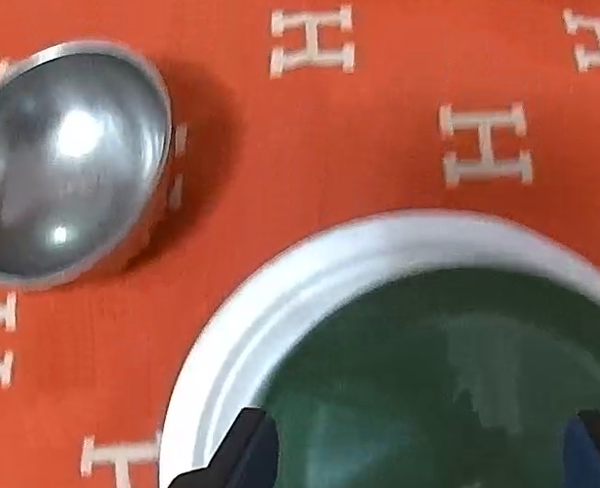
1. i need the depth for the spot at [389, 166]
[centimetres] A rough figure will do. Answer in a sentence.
In this image, the depth of the spot at [389, 166] is roughly 27cm.
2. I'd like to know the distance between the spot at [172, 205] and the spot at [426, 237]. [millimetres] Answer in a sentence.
Measured in 3D, the distance from the spot at [172, 205] to the spot at [426, 237] is 120mm.
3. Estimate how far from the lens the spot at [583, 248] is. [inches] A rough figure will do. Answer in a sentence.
The distance from the camera to the spot at [583, 248] is 10in.
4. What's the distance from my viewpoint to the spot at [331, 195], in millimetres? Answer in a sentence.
The spot at [331, 195] is at a depth of 263mm.
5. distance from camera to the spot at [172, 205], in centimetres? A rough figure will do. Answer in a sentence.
The spot at [172, 205] lies at roughly 27cm from the camera.
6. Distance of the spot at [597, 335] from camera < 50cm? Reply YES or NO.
YES
